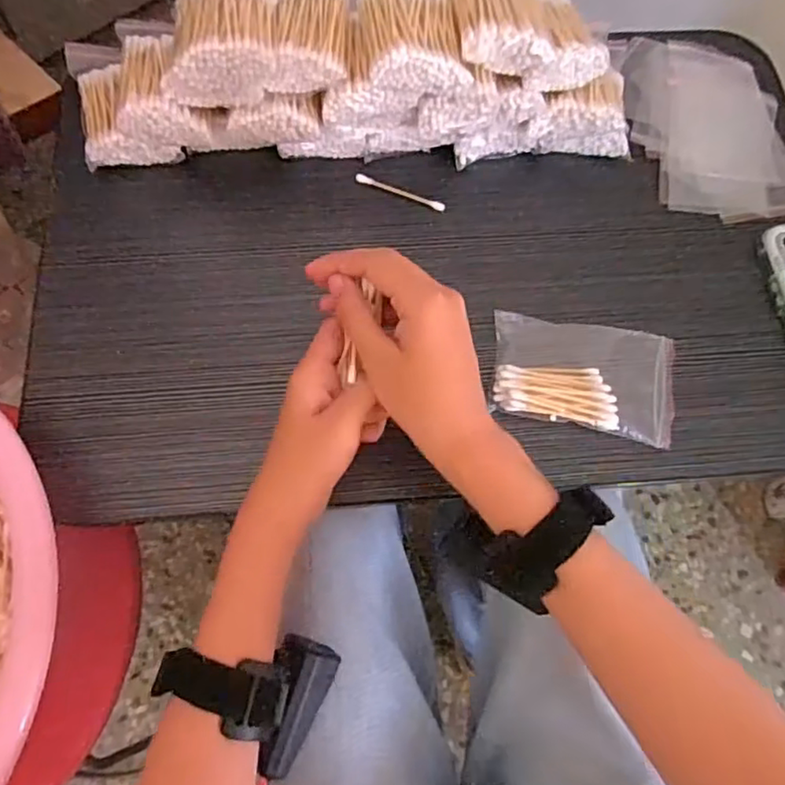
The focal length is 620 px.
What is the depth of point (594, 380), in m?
0.399
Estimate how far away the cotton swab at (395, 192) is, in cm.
46.1
